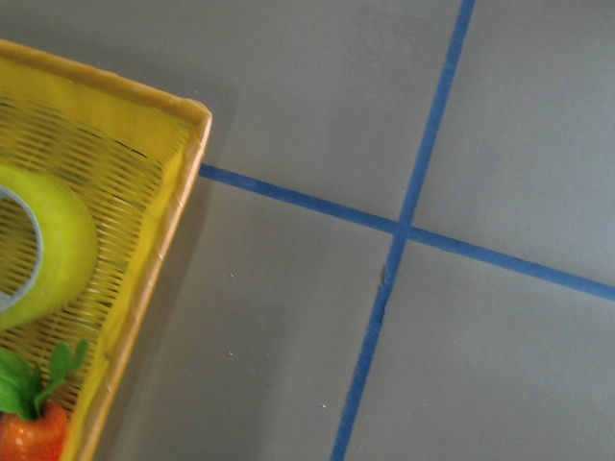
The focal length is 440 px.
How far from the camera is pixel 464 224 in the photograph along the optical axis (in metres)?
0.332

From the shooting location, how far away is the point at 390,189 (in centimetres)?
33.3

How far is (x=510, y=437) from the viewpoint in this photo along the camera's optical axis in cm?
32.3

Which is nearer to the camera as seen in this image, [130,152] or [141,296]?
[141,296]

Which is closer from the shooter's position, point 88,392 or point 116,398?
point 88,392

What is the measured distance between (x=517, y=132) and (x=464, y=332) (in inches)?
6.15

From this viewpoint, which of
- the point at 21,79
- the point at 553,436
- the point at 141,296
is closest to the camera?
the point at 141,296

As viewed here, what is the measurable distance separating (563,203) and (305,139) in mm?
199

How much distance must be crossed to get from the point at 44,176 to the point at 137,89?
10.0cm

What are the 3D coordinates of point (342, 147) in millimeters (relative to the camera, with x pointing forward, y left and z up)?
(335, -26, 62)

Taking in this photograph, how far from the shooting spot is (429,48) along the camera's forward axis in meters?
0.340

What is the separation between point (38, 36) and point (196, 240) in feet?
0.670

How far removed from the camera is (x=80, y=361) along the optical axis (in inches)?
11.27

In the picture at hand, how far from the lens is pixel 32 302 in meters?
0.283

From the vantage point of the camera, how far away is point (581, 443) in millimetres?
322

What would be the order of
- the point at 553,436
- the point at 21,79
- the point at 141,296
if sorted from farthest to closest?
the point at 553,436
the point at 21,79
the point at 141,296

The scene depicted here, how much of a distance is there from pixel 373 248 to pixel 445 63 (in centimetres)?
15.2

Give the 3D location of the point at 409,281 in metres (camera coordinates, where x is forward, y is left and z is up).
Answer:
(0.330, -0.075, -0.039)

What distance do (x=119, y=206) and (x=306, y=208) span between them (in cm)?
13.8

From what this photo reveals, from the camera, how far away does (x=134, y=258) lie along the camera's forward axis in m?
0.316

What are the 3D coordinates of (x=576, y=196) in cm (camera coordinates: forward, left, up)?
(33.3, -20.0, 2.5)

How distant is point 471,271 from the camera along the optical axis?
1.083 feet

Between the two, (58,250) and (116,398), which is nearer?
(58,250)
